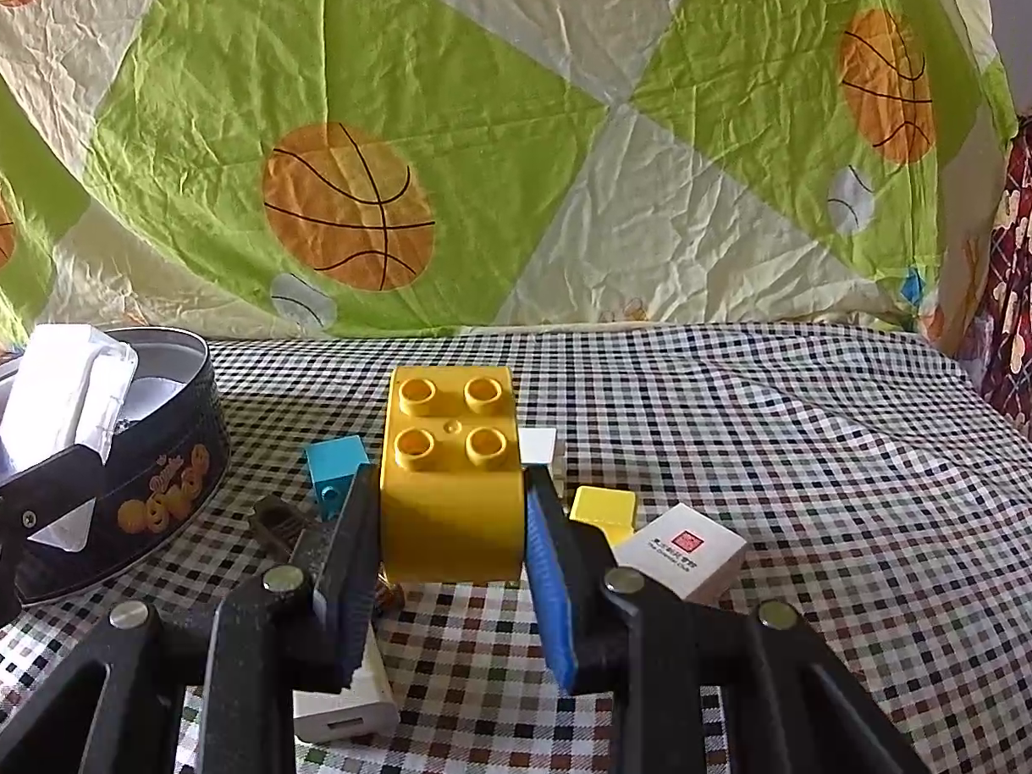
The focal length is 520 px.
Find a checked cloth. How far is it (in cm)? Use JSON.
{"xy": [782, 441], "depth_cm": 28.7}
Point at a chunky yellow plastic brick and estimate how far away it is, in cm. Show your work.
Location: (452, 483)
Edges: (379, 475), (522, 475)
Apparent size = 522 - 379 = 143 px
Actual size ≈ 3.1 cm
Depth = focal length × actual size / apparent size = 520 × 3.1 / 143 = 11.3 cm
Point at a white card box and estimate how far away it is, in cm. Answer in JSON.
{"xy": [685, 547], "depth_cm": 18.7}
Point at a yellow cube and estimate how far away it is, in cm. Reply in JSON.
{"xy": [604, 511], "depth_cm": 21.5}
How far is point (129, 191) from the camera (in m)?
0.449
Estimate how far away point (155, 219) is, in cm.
46.3
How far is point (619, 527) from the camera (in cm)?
20.6
